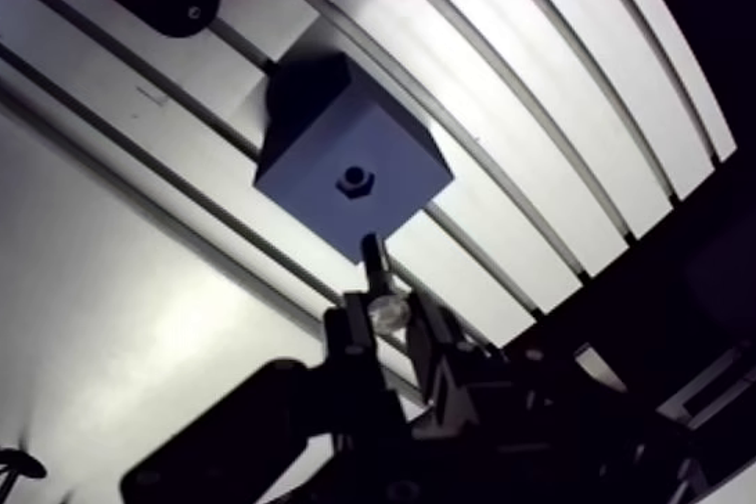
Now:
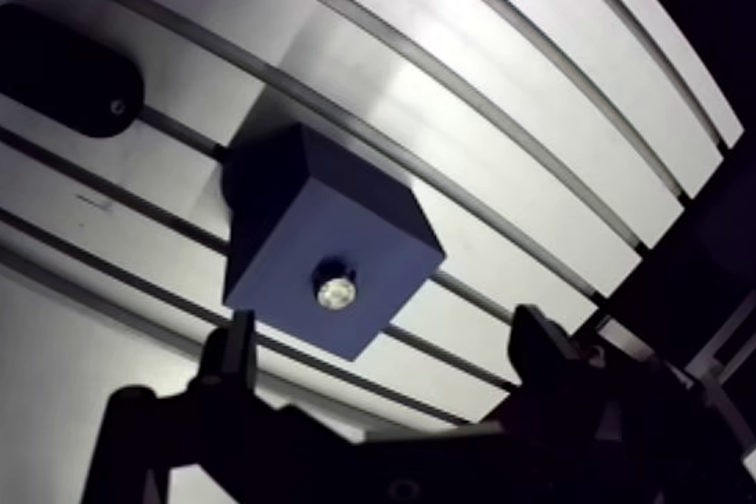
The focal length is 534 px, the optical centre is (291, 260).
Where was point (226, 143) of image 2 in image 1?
[276, 59]
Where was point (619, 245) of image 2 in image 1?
[610, 230]
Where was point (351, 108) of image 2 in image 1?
[391, 51]
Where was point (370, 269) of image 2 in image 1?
[385, 184]
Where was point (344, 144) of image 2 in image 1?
[378, 79]
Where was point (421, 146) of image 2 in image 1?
[446, 97]
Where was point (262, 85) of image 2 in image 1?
[317, 14]
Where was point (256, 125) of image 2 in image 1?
[305, 48]
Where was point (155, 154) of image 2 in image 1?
[215, 60]
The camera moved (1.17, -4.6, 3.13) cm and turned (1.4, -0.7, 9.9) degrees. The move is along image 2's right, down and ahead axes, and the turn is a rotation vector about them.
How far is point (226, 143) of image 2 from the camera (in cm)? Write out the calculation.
Match in image 1: (276, 59)
Lens distortion: too large to triangulate
Depth by eye ≈ 27.3 cm
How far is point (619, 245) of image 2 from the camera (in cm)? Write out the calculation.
Match in image 1: (610, 230)
Lens distortion: too large to triangulate
Depth by eye ≈ 32.0 cm
